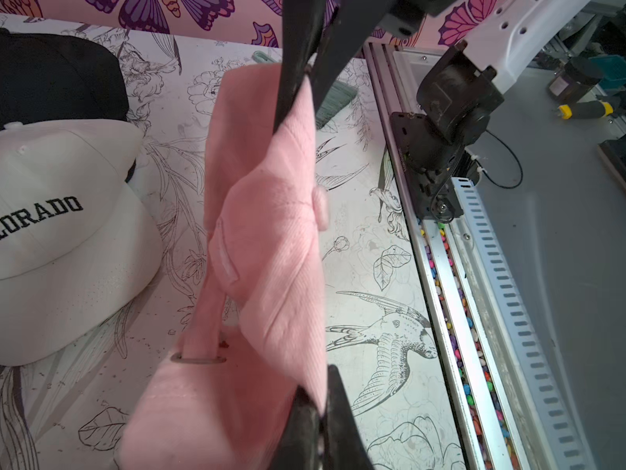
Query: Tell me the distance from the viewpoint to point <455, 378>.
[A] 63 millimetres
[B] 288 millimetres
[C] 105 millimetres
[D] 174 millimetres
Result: B
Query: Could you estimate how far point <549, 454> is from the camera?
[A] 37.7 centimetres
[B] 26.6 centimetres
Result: B
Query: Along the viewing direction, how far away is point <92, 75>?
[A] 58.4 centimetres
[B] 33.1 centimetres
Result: B
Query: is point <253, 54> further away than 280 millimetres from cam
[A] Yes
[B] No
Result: A
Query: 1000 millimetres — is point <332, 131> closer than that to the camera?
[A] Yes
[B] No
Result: A
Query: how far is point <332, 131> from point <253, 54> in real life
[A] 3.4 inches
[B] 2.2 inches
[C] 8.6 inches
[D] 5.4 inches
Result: C
